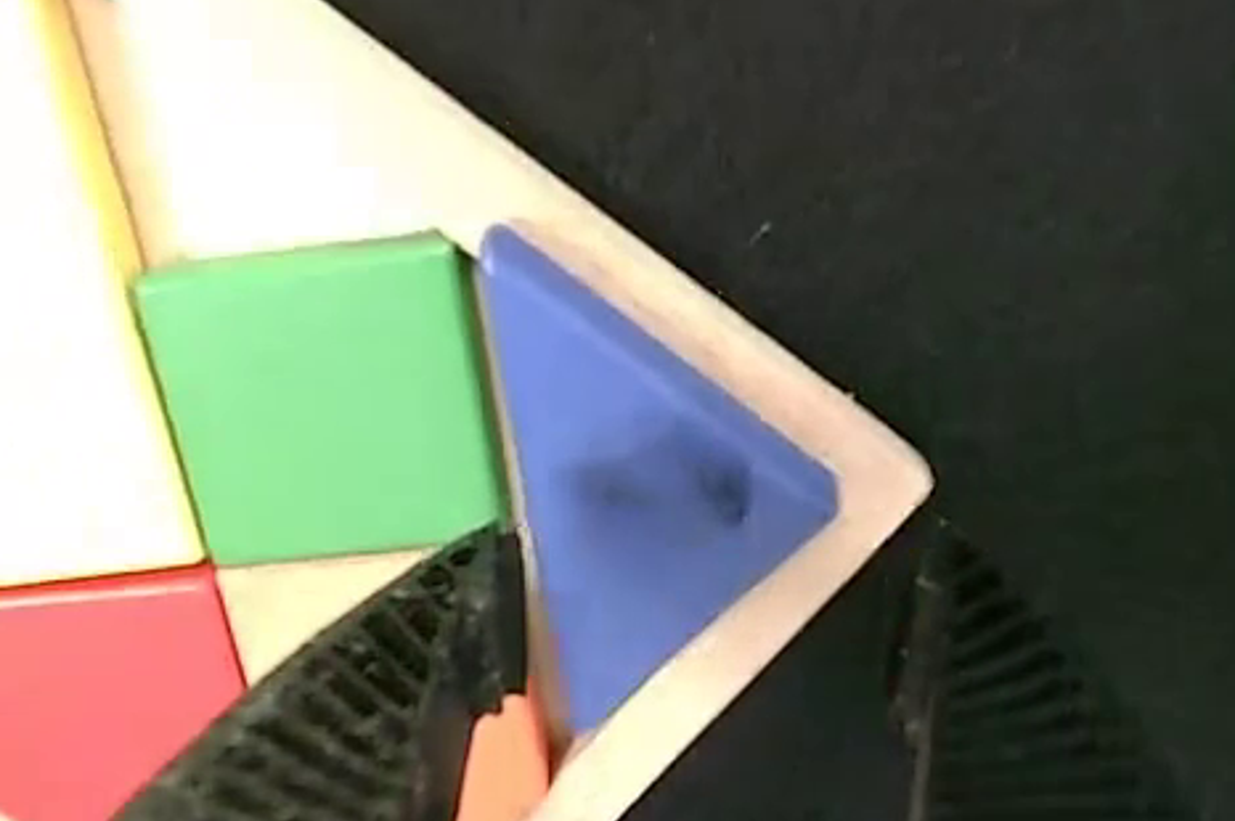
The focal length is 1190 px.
### How much is the width of the green square in cm?
4 centimeters

### depth of the green square
Give it in cm.
13 centimeters

### How far is it from the green square at pixel <319, 369> over to the dark blue triangle at pixel <666, 499> in cm?
4 centimeters

